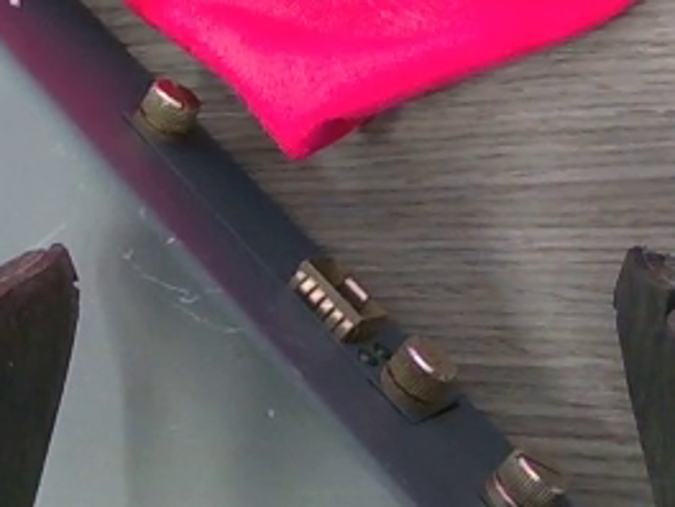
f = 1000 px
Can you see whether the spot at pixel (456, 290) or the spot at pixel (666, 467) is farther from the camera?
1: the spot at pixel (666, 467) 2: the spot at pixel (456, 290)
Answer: 2
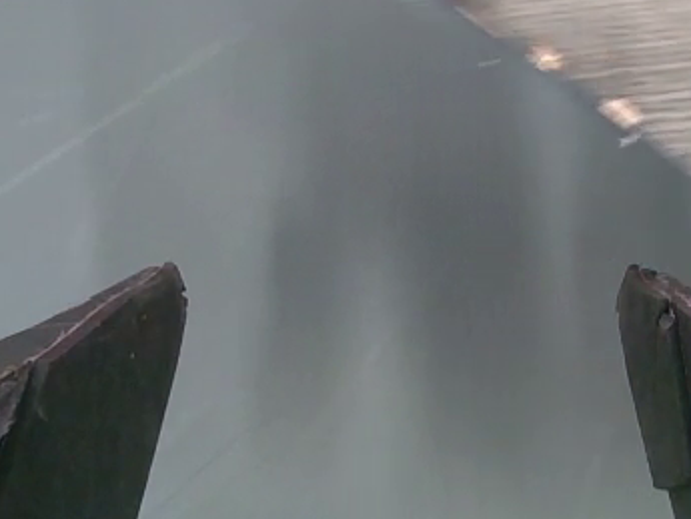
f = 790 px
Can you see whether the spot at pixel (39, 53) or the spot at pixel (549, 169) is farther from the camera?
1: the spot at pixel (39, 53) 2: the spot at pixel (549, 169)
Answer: 1
